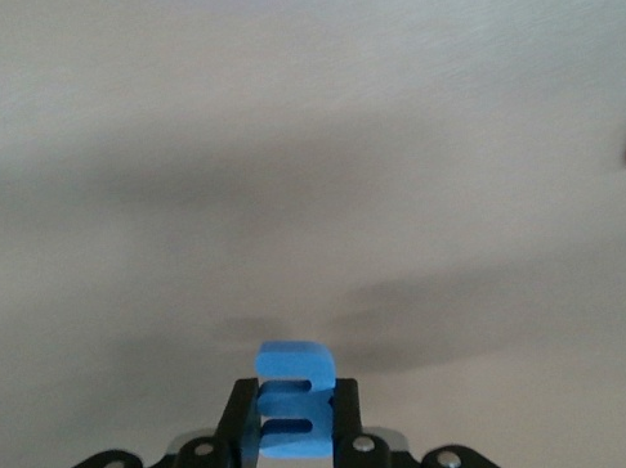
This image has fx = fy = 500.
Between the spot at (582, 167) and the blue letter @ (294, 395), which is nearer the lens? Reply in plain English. Depth-wise, of the blue letter @ (294, 395) and the spot at (582, 167), the nearer is the blue letter @ (294, 395).
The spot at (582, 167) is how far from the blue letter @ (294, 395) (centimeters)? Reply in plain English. Straight-line distance, the blue letter @ (294, 395) to the spot at (582, 167): 12.2cm.
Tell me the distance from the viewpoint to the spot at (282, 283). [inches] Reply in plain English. The z-distance from the camera to the spot at (282, 283) is 7.2in.
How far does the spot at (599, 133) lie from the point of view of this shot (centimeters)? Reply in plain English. The spot at (599, 133) lies at roughly 16.3cm from the camera.
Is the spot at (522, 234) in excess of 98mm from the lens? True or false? true
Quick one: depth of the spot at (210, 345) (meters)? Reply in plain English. The spot at (210, 345) has a depth from the camera of 0.191m.
